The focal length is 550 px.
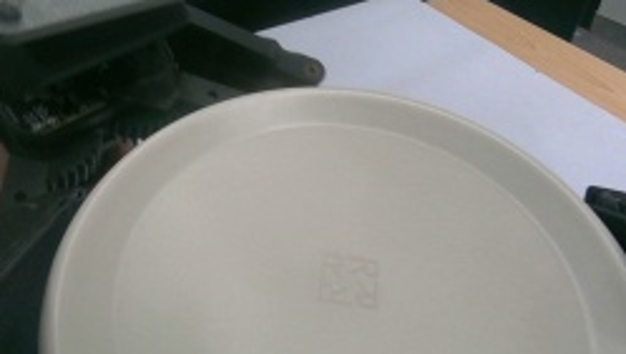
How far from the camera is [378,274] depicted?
76 mm

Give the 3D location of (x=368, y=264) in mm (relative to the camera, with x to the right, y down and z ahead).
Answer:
(8, 12, 77)

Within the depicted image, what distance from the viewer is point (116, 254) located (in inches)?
2.79

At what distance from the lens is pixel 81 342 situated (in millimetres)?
63

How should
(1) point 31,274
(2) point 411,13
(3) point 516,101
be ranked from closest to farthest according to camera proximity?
(1) point 31,274 < (3) point 516,101 < (2) point 411,13

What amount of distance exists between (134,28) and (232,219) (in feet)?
0.234

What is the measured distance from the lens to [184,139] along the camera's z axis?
0.083 metres

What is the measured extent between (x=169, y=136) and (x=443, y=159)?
4.4 centimetres

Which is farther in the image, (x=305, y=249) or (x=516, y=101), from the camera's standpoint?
(x=516, y=101)

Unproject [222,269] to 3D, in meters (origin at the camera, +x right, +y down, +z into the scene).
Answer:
(-0.012, 0.013, 0.073)

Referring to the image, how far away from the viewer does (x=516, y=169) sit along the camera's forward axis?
0.292 ft

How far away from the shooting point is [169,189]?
0.079 meters

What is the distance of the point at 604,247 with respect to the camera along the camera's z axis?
8.1 cm

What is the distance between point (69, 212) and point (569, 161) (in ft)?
1.338

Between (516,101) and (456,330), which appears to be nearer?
(456,330)

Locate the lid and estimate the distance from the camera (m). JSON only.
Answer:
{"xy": [353, 295], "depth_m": 0.073}

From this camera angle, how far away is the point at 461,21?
23.65 inches
